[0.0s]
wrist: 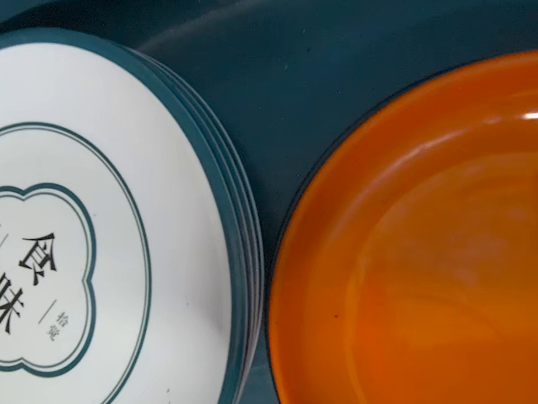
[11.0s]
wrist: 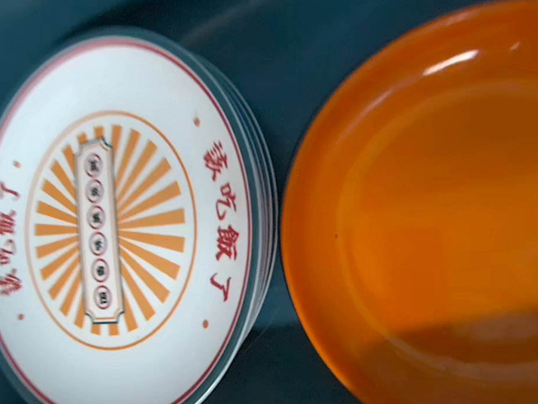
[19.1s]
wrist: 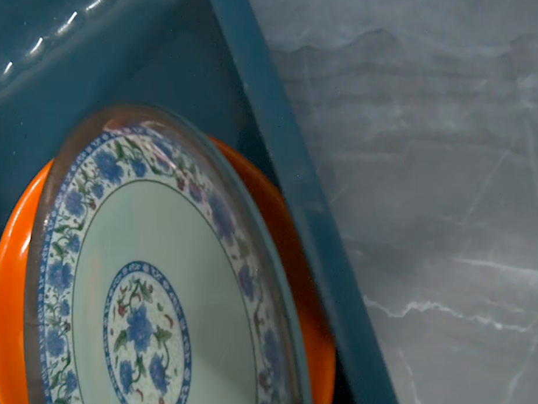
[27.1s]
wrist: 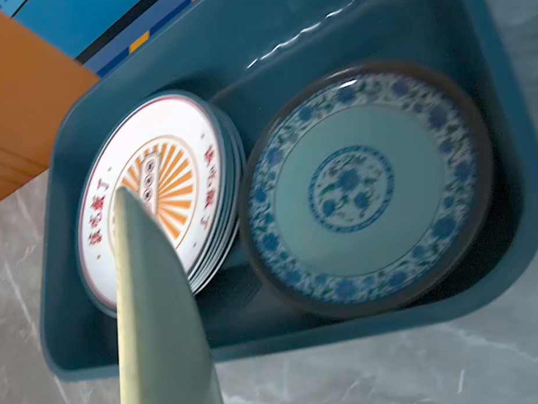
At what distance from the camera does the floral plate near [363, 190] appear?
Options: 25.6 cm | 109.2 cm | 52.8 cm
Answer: 25.6 cm
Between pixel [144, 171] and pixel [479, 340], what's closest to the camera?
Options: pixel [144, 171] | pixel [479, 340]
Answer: pixel [479, 340]
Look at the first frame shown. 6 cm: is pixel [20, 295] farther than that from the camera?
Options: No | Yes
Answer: Yes
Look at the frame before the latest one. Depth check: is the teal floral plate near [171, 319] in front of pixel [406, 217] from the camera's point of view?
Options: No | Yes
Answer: Yes
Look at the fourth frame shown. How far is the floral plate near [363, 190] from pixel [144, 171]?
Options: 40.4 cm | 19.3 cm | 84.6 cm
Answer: 19.3 cm
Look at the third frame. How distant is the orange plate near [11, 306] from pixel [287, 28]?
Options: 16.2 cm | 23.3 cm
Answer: 16.2 cm
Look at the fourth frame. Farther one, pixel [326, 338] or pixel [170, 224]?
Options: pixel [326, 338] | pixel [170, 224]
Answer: pixel [170, 224]
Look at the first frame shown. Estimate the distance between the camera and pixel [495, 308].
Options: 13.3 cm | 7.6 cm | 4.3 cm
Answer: 13.3 cm
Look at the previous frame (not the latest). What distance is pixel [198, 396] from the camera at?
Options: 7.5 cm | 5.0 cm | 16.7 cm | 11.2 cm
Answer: 11.2 cm
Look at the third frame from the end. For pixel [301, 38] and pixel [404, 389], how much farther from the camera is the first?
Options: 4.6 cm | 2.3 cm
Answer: 4.6 cm
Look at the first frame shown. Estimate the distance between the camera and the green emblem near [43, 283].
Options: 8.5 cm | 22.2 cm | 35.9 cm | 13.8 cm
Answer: 13.8 cm
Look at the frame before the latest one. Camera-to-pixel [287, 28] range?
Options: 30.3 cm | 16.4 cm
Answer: 16.4 cm
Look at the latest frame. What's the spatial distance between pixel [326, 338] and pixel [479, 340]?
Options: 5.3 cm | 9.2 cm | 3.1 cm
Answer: 9.2 cm
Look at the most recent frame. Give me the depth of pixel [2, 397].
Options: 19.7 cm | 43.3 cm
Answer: 43.3 cm
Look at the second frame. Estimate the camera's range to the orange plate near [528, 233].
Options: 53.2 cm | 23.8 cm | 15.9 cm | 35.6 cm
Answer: 15.9 cm
